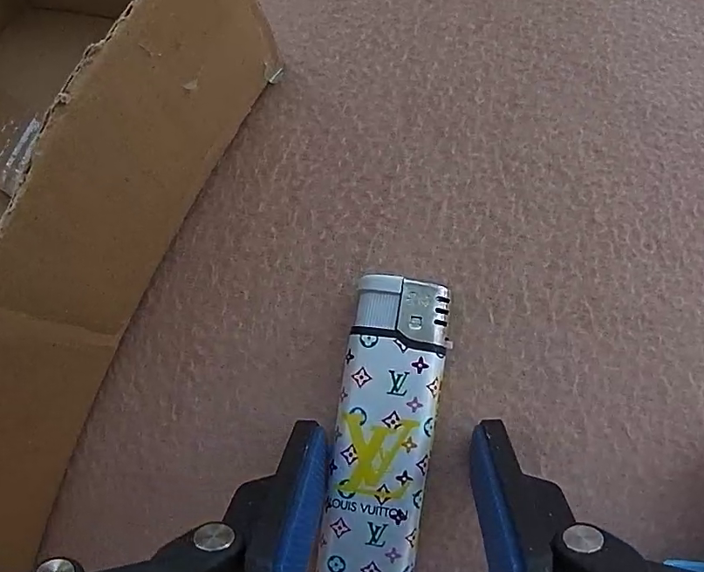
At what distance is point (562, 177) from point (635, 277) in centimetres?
3.3

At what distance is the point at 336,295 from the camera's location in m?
0.138

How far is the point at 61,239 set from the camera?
0.336ft

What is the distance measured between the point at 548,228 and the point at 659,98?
0.193ft

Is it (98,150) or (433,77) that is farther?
(433,77)

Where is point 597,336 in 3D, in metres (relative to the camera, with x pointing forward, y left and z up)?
(0.123, -0.060, -0.012)

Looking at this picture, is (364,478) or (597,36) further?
(597,36)

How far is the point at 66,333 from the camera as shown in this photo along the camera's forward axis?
0.116m

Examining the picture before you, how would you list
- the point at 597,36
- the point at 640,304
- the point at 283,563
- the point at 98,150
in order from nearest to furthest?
1. the point at 283,563
2. the point at 98,150
3. the point at 640,304
4. the point at 597,36

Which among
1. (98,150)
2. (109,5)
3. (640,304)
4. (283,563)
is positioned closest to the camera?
(283,563)

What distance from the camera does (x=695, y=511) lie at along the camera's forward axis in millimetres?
107

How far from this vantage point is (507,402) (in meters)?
0.124

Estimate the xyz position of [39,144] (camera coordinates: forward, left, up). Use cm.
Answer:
(8.8, 6.0, 2.7)

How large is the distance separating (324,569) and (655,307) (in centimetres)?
10.4

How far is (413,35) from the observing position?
6.14 inches

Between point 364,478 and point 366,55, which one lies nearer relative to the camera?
point 364,478

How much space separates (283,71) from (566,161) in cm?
9.0

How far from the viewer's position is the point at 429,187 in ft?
0.463

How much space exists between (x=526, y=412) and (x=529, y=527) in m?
0.047

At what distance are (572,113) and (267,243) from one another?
0.094m

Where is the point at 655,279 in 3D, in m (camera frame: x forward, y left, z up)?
(0.124, -0.078, 0.002)

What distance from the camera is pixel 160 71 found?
0.109 meters

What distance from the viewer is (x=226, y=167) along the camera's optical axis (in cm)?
15.4
